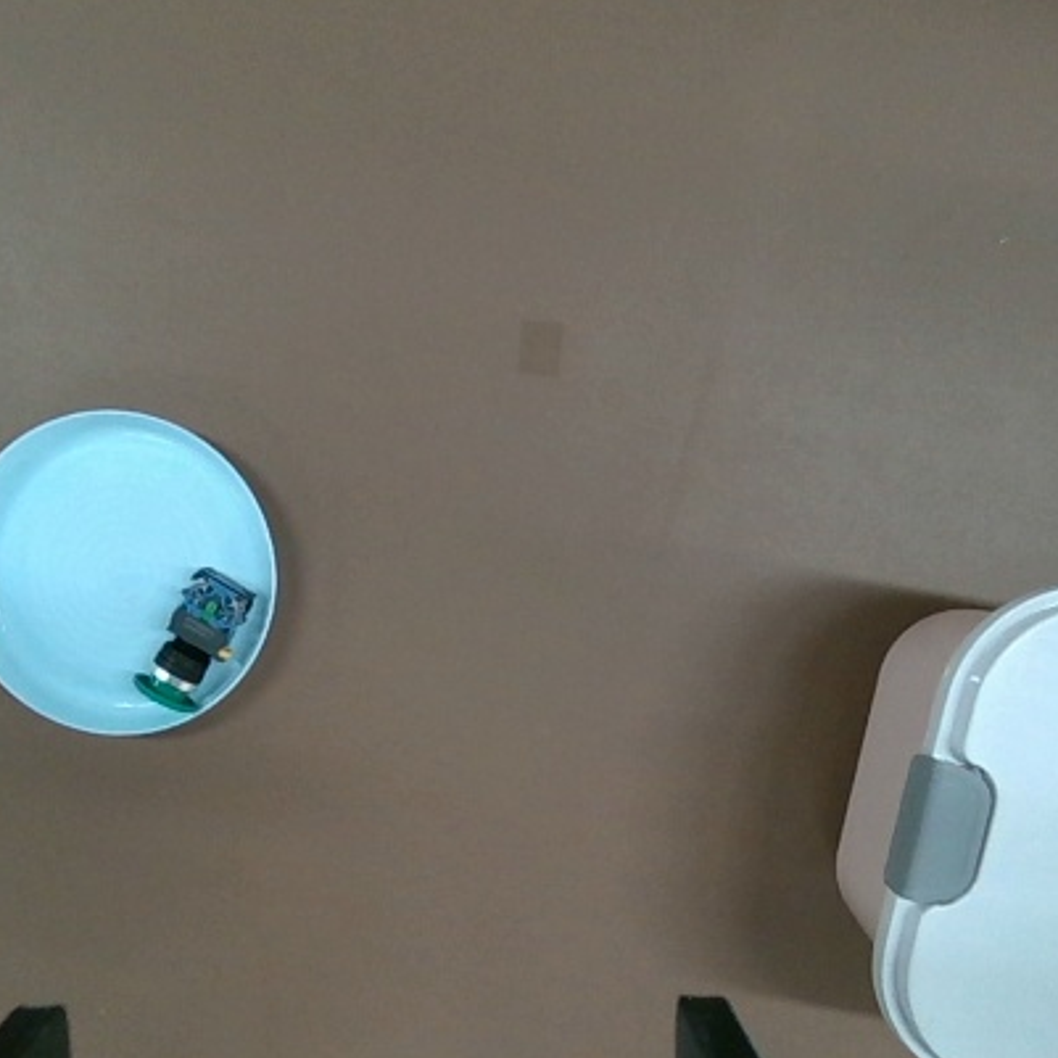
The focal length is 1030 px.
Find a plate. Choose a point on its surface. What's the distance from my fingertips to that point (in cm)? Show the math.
Where the fingertips would meet: at (379, 1018), depth ≈ 16.4 cm
Plate: at (67, 552), depth ≈ 59.2 cm
Ahead = object depth - fingertip depth = 59.2 - 16.4 = 42.8 cm
Right of the fingertips ≈ -20.8 cm
Down from the fingertips ≈ -10.8 cm
Distance = √(ahead² + right² + down²) = √(42.8² + (-20.8)² + (-10.8)²) = 48.8 cm
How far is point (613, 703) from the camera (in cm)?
60.1
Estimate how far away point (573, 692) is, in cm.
60.0
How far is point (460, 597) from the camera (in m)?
0.595
